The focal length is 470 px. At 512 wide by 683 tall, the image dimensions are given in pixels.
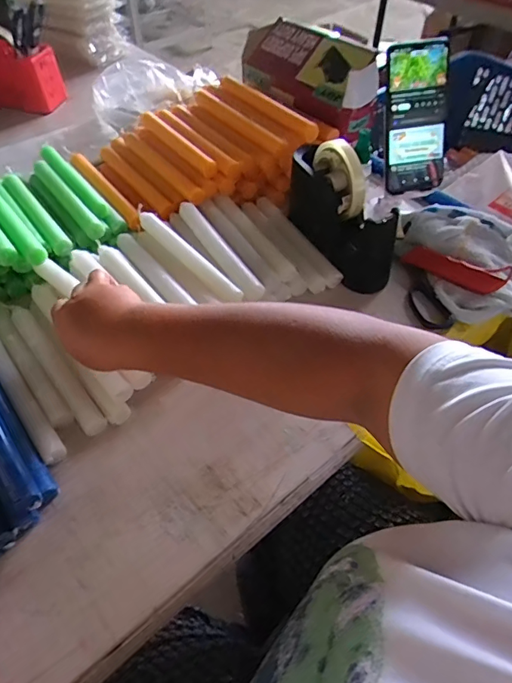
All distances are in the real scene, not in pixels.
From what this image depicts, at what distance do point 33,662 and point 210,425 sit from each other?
232mm

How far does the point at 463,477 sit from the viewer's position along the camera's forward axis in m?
0.267

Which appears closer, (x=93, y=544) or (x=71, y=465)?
(x=93, y=544)

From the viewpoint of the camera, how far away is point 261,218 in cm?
67.1

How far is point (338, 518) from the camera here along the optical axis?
563mm

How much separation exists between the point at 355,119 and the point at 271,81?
0.168 metres

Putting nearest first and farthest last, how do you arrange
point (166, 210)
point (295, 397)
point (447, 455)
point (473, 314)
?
point (447, 455) → point (295, 397) → point (473, 314) → point (166, 210)

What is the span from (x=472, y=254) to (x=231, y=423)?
358 millimetres

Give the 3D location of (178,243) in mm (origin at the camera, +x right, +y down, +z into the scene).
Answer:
(-93, -117, 560)

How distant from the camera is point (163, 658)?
0.512 metres

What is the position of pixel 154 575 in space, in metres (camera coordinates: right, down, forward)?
(-0.084, 0.193, 0.386)

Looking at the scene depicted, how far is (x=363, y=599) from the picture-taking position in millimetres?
262

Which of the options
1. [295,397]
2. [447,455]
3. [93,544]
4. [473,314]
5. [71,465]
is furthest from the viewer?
[473,314]

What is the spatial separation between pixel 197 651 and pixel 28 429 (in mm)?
312

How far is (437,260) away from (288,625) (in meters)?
0.447

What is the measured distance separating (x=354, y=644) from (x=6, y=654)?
0.882ft

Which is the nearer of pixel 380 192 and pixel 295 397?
pixel 295 397

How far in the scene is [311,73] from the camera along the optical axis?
717mm

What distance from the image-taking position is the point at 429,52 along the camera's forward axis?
1.779 feet

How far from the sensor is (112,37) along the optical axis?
103.4 cm

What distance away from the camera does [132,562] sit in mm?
392

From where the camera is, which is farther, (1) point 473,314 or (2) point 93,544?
(1) point 473,314

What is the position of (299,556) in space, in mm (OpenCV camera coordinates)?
(54, 267, 580)
